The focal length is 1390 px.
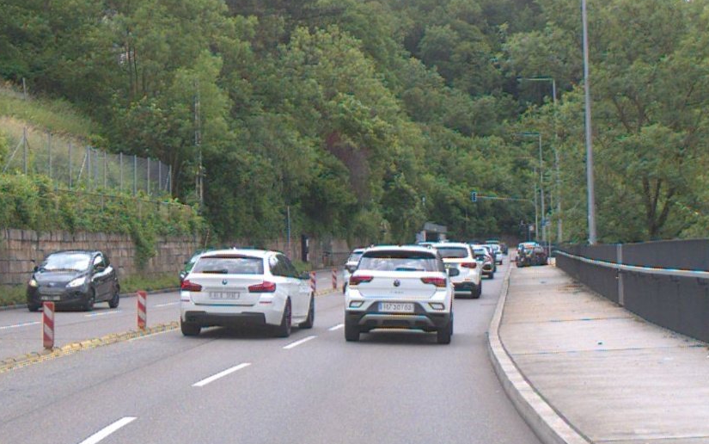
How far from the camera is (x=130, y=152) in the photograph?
64492 millimetres

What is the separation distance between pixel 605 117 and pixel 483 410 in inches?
1525

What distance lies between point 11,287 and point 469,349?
18.4 m

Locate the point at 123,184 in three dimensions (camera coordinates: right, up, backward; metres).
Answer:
(-9.66, 1.51, -57.46)

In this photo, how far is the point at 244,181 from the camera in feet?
207

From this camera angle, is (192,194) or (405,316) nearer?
(405,316)

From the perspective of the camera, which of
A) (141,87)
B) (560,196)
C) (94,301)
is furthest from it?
(141,87)

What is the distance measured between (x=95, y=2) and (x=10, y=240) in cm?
3239

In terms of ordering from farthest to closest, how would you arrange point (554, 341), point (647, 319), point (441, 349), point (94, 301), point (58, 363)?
1. point (94, 301)
2. point (647, 319)
3. point (441, 349)
4. point (554, 341)
5. point (58, 363)

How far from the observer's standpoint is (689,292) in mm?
19647

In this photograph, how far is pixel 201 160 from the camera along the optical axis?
63707 mm

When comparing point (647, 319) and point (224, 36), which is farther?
point (224, 36)

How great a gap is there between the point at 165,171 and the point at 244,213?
4185mm

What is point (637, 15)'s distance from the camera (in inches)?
1807

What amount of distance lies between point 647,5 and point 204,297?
27.5 m

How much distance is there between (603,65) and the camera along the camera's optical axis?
167 ft

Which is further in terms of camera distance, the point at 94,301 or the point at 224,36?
the point at 224,36

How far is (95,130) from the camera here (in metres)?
64.6

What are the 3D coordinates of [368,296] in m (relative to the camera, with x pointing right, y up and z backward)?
(0.21, -1.13, -22.34)

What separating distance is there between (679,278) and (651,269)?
186 cm

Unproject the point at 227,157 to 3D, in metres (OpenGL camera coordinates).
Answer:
(-5.96, 2.86, -64.56)

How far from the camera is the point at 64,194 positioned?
42.1m

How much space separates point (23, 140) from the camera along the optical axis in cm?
4727
